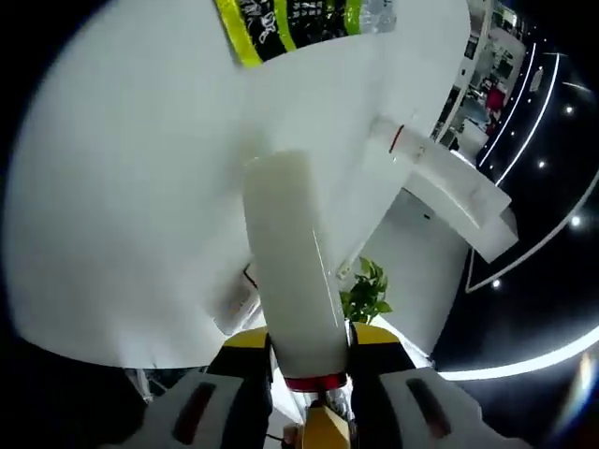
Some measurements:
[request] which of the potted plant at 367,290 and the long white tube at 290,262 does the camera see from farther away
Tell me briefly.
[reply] I'd go with the potted plant.
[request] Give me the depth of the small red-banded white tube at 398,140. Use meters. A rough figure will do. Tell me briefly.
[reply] Somewhere near 0.19 m.
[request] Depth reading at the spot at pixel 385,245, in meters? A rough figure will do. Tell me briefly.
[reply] 2.82 m, roughly.
